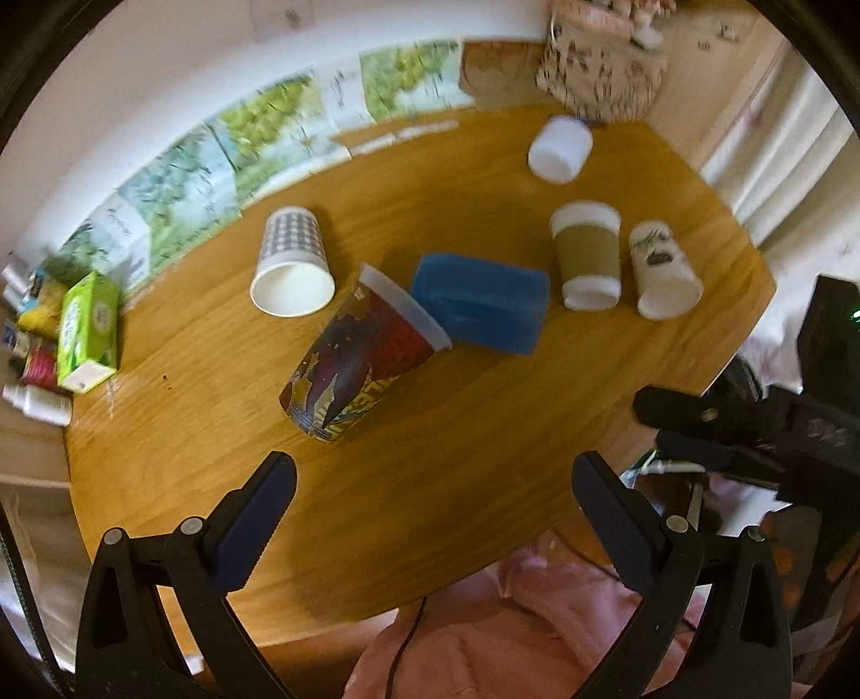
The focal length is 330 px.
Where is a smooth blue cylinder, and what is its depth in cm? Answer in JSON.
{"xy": [491, 304], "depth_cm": 22.7}
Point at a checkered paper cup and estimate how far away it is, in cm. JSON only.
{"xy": [294, 282], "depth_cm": 25.0}
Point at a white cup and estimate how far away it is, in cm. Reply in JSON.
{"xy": [559, 151], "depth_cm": 29.3}
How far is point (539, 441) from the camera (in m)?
0.26
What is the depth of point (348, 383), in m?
0.21
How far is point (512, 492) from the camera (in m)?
0.25
